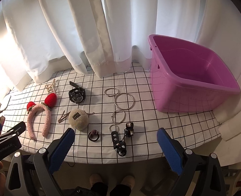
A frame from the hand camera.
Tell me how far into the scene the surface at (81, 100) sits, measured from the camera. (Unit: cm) 37.1
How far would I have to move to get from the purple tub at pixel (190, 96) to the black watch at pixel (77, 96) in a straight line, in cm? 36.8
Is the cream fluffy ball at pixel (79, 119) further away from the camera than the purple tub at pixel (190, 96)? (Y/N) Y
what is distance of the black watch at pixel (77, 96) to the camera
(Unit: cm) 35.5
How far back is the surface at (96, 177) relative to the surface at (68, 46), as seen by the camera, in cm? 41.6
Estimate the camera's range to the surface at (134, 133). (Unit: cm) 30.8
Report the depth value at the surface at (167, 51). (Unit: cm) 35.7
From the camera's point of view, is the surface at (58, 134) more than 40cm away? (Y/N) N
